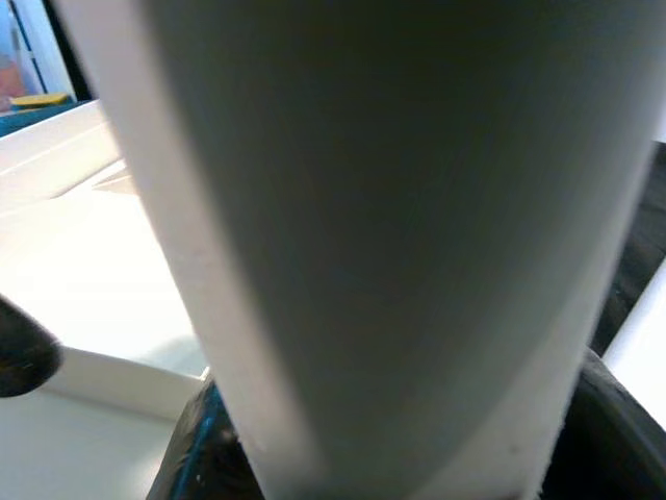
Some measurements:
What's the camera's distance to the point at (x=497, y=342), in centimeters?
about 5.3 cm
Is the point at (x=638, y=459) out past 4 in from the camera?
no
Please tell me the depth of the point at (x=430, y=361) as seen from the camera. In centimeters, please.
about 5.2 cm
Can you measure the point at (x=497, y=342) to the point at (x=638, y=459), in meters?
about 0.025 m
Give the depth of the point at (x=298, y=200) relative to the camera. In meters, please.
about 0.045 m
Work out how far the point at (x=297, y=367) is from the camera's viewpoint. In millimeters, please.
about 53 mm
